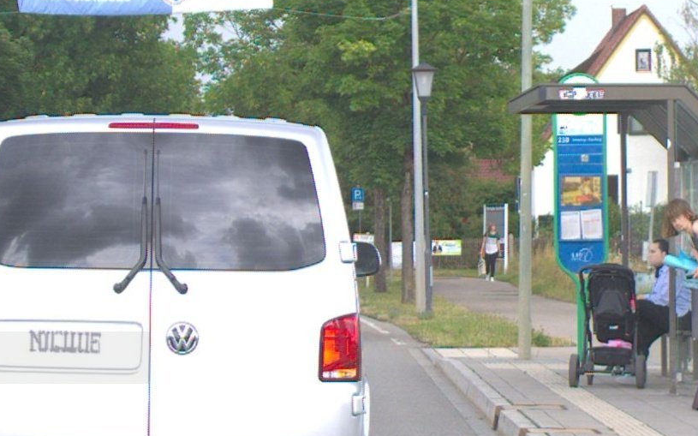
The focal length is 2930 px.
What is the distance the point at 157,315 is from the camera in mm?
11905

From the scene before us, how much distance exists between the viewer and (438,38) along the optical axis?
182 ft

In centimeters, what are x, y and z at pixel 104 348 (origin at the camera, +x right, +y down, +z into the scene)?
(-99, 52, 1185)

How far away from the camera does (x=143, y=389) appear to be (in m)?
11.8

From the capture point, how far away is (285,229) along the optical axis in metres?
11.8

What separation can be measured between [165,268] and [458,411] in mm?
12818

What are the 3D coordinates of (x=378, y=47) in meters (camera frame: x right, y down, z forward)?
(0.53, -3.12, 54.00)

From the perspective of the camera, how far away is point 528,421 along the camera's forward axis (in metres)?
21.5

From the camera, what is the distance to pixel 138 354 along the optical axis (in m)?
11.9

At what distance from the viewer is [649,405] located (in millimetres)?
23128

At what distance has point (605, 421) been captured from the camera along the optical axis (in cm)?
2108

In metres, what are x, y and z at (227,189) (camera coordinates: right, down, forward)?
(-0.50, -0.12, 12.04)

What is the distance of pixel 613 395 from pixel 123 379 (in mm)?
12934

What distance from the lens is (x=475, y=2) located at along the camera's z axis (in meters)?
55.8
